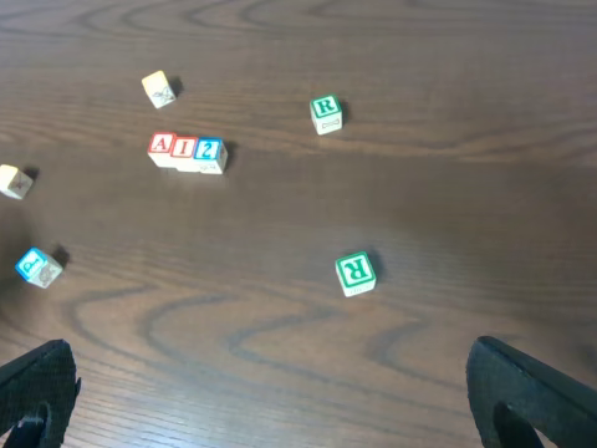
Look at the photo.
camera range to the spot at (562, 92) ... 47.2 centimetres.
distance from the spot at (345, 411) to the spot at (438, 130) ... 31.6 centimetres.
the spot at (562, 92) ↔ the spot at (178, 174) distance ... 45.1 centimetres.
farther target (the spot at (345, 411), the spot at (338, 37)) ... The spot at (338, 37).
